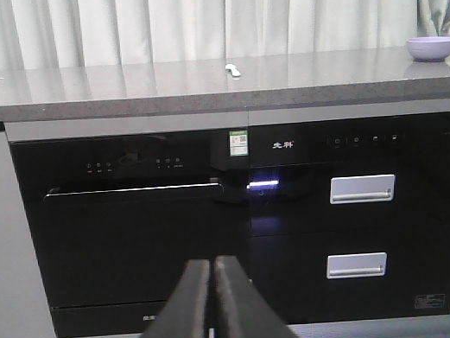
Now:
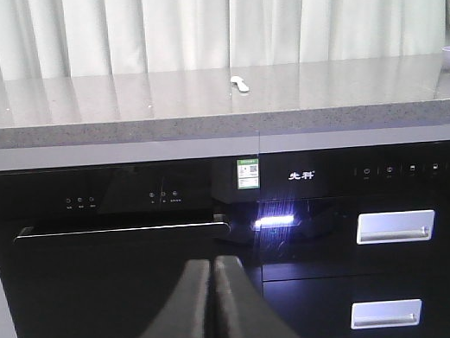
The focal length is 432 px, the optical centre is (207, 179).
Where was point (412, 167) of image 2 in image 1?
[375, 137]
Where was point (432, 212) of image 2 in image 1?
[393, 176]
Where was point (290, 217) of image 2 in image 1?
[275, 181]
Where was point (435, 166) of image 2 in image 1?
[394, 137]
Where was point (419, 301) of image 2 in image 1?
[384, 254]
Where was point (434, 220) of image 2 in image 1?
[395, 183]
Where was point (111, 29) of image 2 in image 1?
[121, 24]
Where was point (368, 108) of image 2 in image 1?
[336, 87]
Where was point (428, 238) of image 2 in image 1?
[390, 198]
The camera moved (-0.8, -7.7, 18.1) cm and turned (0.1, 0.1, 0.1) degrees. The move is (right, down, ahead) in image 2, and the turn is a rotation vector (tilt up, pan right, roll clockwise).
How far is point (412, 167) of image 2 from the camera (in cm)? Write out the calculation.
Match in image 1: (375, 137)
Lens distortion: small
Without the rotation = (375, 137) rotated by (-0.1, -0.1, -0.1) degrees = (374, 137)
Parallax in x = 374 - 412 = -38 px
Pixels from centre = 374 - 207 = 167 px
Depth = (focal length * move right - pixels from centre * move ahead) / parallax = (432 * (-0.8) - 167 * 18.1) / (-38) = (-345.6 - 3022.7) / (-38) = -3368.3 / (-38) = 88.6 cm
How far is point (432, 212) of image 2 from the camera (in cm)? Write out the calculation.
Match in image 1: (393, 176)
Lens distortion: small
Without the rotation = (393, 176) rotated by (-0.1, -0.1, -0.1) degrees = (392, 176)
Parallax in x = 392 - 432 = -40 px
Pixels from centre = 392 - 207 = 185 px
Depth = (focal length * move right - pixels from centre * move ahead) / parallax = (432 * (-0.8) - 185 * 18.1) / (-40) = (-345.6 - 3348.5) / (-40) = -3694.1 / (-40) = 92.4 cm
